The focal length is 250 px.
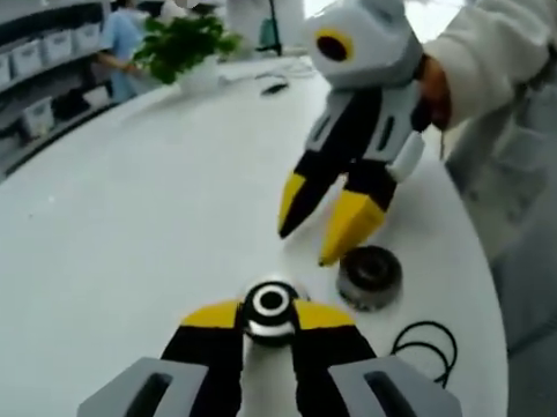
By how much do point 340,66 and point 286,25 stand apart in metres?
4.856

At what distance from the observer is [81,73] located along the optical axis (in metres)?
1.628

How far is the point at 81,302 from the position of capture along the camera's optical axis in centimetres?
14.6

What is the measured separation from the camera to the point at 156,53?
1.885 ft

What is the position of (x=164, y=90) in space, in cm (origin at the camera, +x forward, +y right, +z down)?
(101.6, -55.7, -57.4)

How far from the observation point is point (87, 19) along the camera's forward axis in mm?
1332

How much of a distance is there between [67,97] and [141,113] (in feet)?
6.174

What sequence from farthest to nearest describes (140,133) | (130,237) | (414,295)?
(140,133)
(130,237)
(414,295)

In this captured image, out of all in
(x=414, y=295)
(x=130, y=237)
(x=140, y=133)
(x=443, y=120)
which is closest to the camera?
(x=414, y=295)

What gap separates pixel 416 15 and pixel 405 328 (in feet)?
17.230

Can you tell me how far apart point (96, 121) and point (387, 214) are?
1046mm

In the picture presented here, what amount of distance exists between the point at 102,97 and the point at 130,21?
3.461 ft

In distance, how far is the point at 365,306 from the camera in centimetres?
13.5

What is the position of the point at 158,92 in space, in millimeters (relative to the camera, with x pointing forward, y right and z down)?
(992, -575, -552)

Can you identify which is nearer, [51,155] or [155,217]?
[155,217]

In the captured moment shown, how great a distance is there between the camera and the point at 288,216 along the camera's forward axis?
0.179 m

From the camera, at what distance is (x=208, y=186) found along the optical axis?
26.7cm

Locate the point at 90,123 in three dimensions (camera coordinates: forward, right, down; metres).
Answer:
(0.766, -0.787, -0.346)

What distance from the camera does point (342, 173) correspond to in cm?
19.2

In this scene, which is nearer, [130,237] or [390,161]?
[390,161]

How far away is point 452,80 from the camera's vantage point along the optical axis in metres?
0.141

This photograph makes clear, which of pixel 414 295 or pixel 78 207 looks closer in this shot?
pixel 414 295

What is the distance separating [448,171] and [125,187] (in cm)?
43.0
